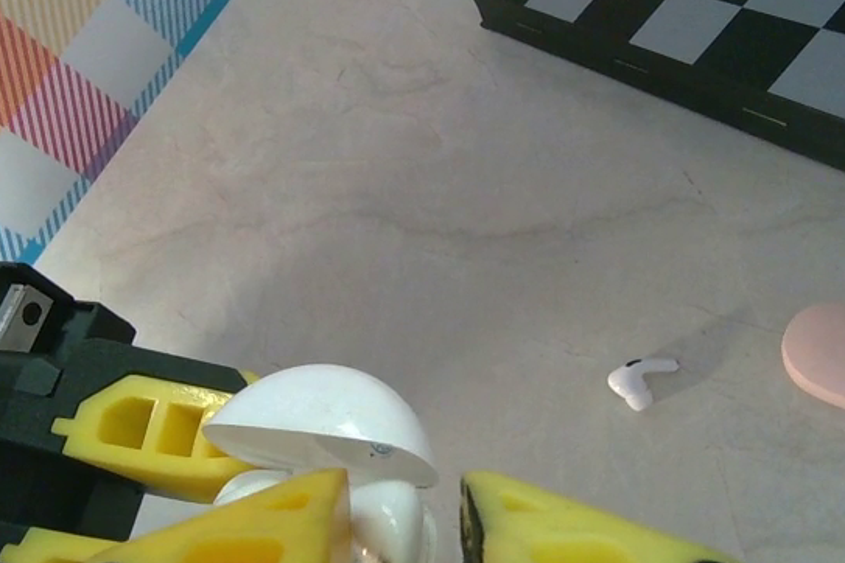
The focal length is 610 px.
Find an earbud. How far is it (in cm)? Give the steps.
Location: (626, 381)
Opposite edges: (623, 397), (658, 358)
Span in pixels = √((658 - 623)² + (397 - 358)²) = 52 px
Actual span ≈ 2.5 cm
Distance from the camera = focal length · actual span / span in pixels = 610 · 2.5 / 52 = 29.3 cm
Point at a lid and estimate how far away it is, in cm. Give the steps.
Location: (312, 416)
Opposite edges: (224, 405), (425, 434)
Span in pixels = √((425 - 224)² + (434 - 405)²) = 203 px
Actual span ≈ 3.7 cm
Distance from the camera = focal length · actual span / span in pixels = 610 · 3.7 / 203 = 11.1 cm
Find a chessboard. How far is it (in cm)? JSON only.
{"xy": [747, 8], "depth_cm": 31.0}
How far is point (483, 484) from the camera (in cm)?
8.3
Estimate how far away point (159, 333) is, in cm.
47.7
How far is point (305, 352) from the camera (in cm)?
40.3
